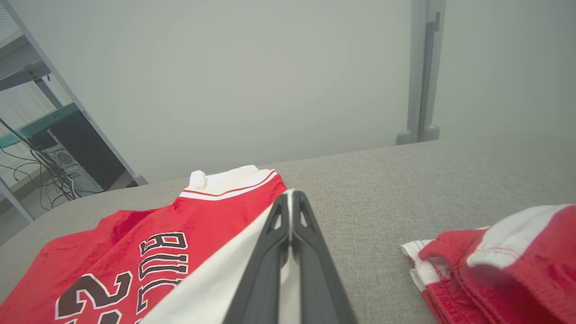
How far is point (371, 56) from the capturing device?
1.644 feet

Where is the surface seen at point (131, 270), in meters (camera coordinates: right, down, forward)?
(-0.175, 0.122, 0.242)

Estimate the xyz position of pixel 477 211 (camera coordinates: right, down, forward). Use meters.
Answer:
(0.191, 0.051, 0.217)

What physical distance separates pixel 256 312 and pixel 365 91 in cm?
56.8

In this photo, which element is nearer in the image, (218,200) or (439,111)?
(218,200)

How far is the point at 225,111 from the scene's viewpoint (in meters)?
0.609

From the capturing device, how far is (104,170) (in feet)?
3.491

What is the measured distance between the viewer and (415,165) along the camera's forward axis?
0.299 m

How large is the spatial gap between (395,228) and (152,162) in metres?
0.743

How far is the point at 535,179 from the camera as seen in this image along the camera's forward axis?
9.40 inches

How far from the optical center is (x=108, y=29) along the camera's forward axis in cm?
48.5

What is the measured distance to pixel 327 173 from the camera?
32.7 cm

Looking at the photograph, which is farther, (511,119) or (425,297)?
(511,119)

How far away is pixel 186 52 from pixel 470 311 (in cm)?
63.5

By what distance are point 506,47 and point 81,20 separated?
936mm

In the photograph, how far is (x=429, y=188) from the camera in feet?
0.843

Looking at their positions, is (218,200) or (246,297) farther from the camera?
(218,200)

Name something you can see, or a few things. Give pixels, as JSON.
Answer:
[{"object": "white sleeve", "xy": [211, 279]}]
